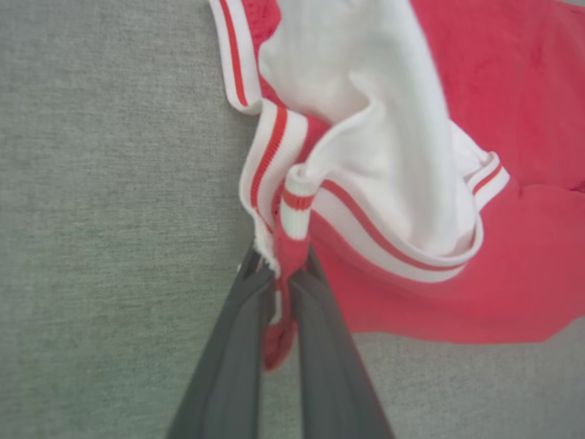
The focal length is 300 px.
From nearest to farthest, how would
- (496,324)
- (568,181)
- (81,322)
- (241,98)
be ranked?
(81,322) → (241,98) → (496,324) → (568,181)

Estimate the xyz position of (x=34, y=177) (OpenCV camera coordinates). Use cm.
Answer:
(-9.8, -1.6, 11.1)

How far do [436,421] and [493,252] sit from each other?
91 mm

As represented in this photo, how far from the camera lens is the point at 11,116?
11.2cm

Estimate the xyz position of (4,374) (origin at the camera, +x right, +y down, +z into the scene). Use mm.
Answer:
(-101, 54, 102)

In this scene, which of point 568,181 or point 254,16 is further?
point 568,181

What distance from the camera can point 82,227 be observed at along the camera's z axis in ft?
0.372

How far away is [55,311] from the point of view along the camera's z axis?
108 mm

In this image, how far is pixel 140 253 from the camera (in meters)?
0.118

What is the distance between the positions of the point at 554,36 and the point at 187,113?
0.258m

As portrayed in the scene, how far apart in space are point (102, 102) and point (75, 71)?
18mm

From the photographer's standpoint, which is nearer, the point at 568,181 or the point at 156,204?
the point at 156,204

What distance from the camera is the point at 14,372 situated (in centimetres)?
10.3

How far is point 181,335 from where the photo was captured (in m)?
0.119

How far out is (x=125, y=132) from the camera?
12.2 centimetres

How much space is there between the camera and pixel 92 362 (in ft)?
0.360

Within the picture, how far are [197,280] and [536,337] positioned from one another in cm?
19.2

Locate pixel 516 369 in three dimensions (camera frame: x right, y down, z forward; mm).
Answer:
(127, 85, 168)

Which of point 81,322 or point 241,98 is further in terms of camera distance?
point 241,98

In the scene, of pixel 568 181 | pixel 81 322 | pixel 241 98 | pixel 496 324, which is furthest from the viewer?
pixel 568 181

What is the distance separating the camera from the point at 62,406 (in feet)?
0.347

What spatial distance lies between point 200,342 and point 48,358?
5.3 centimetres
